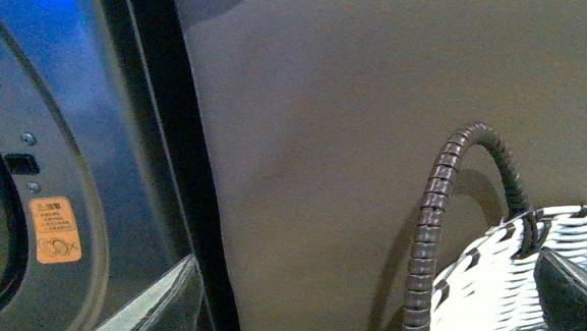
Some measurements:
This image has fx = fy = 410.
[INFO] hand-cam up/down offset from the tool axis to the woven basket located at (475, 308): 12.9 cm down
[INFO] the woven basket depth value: 25.0 cm
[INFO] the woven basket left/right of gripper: Right
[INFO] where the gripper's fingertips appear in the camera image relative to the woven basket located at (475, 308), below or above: Above
